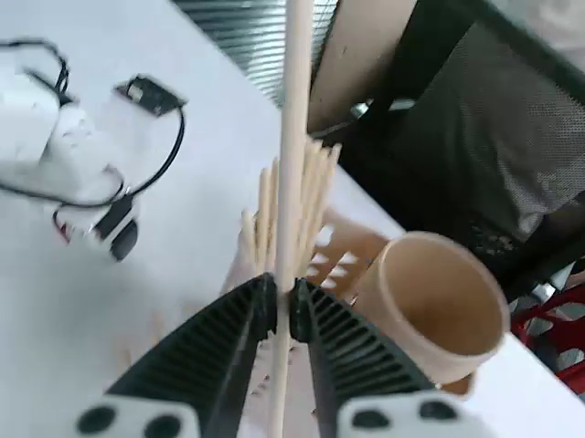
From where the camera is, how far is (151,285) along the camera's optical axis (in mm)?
363

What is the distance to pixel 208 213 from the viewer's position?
0.434m

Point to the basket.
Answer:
[334, 265]

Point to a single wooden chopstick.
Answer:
(295, 137)

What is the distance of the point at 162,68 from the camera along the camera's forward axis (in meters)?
0.559

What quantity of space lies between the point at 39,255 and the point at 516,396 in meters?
0.470

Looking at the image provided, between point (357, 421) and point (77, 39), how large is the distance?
0.597 metres

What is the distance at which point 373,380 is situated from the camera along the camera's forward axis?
88 mm

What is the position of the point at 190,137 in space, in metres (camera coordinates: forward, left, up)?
(0.496, 0.115, 0.090)

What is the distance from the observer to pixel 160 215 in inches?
16.21

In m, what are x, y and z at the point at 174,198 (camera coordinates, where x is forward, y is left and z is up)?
(0.431, 0.117, 0.015)

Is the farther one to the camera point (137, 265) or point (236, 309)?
point (137, 265)

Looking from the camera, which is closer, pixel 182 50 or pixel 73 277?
pixel 73 277

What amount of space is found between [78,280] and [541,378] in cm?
47.5

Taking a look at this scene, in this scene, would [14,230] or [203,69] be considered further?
[203,69]

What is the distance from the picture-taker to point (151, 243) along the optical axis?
38.9cm

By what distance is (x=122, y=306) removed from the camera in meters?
0.343

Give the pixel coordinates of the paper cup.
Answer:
(440, 306)

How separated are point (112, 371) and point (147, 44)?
0.450 meters

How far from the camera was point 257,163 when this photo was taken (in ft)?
1.665
